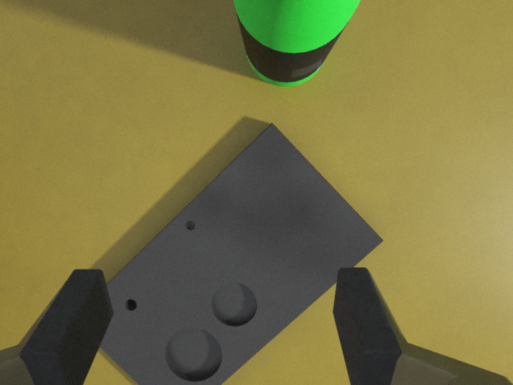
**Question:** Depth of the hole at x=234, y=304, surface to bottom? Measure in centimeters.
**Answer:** 0.5 centimeters

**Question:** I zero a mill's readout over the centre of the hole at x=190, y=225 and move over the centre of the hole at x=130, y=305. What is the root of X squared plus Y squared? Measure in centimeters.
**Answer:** 6.3 centimeters

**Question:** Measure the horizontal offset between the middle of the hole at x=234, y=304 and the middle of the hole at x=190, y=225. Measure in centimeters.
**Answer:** 5.5 centimeters

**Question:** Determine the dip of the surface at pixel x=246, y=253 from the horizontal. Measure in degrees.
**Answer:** 0 deg

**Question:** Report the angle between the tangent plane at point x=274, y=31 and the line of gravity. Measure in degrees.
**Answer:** 22 deg

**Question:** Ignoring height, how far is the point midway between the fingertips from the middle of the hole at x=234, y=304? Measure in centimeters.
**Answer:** 5.2 centimeters

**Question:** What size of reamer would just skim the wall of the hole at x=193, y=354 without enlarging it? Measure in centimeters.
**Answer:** 3.6 centimeters

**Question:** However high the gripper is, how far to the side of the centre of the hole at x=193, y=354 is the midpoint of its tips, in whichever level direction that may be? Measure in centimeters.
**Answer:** 9.1 centimeters

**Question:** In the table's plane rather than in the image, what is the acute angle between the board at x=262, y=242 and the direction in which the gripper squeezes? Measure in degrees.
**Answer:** 44 deg

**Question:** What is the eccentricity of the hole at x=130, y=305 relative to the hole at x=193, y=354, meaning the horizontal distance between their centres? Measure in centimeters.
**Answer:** 5.0 centimeters

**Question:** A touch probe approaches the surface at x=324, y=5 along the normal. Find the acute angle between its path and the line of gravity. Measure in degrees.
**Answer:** 68 deg

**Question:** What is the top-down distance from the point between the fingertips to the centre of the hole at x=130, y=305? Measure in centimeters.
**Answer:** 8.9 centimeters

